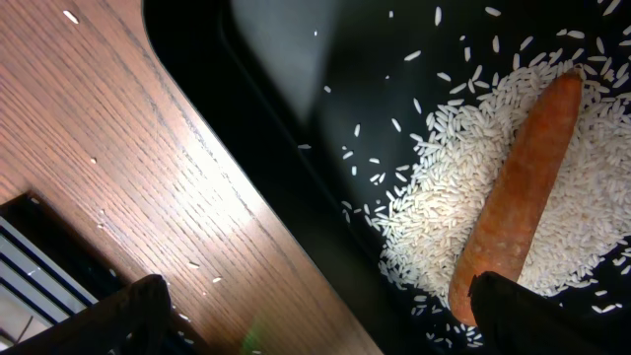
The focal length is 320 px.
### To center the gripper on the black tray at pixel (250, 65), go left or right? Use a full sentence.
In this image, the black tray at pixel (250, 65) sits on the gripper's left.

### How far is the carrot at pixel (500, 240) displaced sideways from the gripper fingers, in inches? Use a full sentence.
The lateral move that lines the hand up with the carrot at pixel (500, 240) is 3.3 inches right.

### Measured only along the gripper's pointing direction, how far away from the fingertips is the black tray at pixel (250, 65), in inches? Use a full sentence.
To be level with the black tray at pixel (250, 65), the gripper must still advance 3.3 inches.

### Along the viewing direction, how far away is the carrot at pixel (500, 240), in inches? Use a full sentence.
The carrot at pixel (500, 240) sits 5.7 inches from the camera.

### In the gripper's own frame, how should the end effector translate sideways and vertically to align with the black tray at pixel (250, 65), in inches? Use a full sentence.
Aligning the claw with the black tray at pixel (250, 65) in the end effector's frame takes 1.2 inches left and 2.1 inches up.

